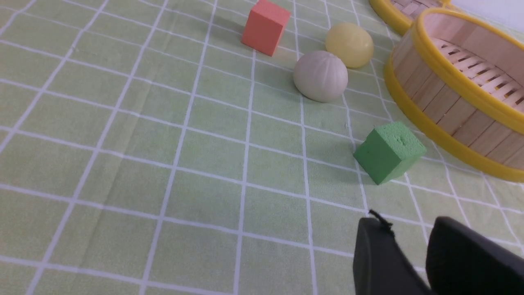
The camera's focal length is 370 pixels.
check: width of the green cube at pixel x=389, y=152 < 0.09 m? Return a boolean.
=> true
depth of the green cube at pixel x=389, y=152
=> 28.1 cm
